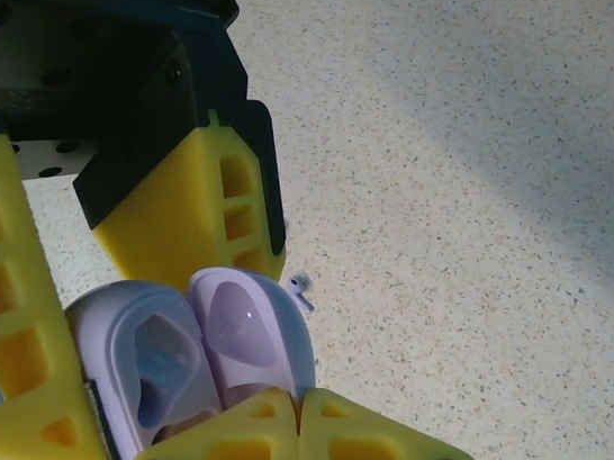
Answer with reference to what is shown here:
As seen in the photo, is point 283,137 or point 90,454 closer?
point 90,454

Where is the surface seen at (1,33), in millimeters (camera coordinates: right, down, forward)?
(-52, -34, 74)

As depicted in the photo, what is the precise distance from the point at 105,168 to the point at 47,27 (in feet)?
0.154

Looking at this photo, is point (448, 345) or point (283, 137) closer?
point (448, 345)

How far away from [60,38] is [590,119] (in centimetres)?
42.6

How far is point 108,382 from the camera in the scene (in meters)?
0.070

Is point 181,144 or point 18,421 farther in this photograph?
point 181,144

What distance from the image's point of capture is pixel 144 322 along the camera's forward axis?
3.14 inches

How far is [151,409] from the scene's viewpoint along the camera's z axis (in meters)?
0.077

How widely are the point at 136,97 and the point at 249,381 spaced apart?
72 millimetres

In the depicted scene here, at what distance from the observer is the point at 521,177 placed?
0.379 metres

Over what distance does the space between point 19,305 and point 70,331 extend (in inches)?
0.46

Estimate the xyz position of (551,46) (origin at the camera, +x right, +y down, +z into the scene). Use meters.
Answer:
(0.231, -0.173, 0.427)

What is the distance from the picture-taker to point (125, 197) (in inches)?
4.56

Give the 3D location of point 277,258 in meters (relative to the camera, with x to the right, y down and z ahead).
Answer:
(-0.008, 0.007, 0.115)

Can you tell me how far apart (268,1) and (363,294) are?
37.9cm

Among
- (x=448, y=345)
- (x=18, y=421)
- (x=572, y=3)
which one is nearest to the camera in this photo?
(x=18, y=421)

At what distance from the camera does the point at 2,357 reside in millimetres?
63

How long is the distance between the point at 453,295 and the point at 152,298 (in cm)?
31.1

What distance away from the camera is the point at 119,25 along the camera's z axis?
87 mm

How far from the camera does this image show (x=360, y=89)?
452 mm

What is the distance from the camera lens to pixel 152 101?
0.103 metres

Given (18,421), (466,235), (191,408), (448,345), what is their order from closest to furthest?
(18,421) < (191,408) < (448,345) < (466,235)
